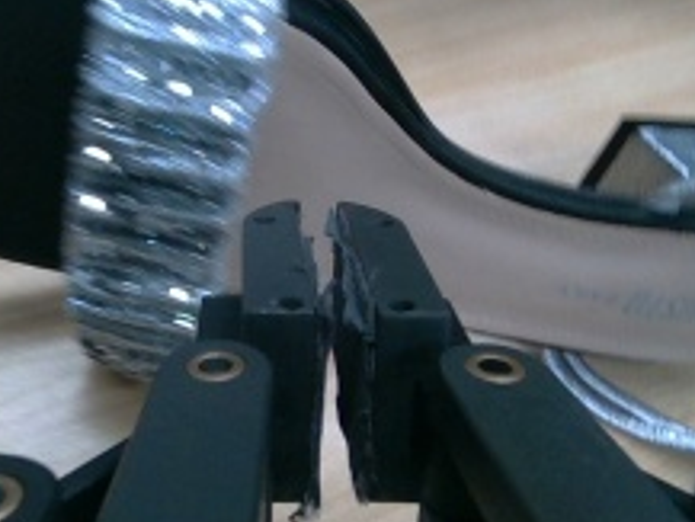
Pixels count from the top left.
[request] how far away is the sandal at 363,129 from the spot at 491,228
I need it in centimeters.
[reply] The vector from the spot at 491,228 to the sandal at 363,129 has a length of 4.2 cm.
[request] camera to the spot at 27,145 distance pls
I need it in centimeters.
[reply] Along the camera's viewing axis, the spot at 27,145 is 12.7 cm out.
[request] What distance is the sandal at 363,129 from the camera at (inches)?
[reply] The distance between the lens and the sandal at 363,129 is 6.1 in.
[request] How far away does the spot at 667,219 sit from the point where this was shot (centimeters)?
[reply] The camera is separated from the spot at 667,219 by 17.7 cm.
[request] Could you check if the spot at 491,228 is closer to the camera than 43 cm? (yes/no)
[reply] yes
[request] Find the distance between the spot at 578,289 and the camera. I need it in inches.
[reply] From the viewpoint of this photo, the spot at 578,289 is 7.4 in away.
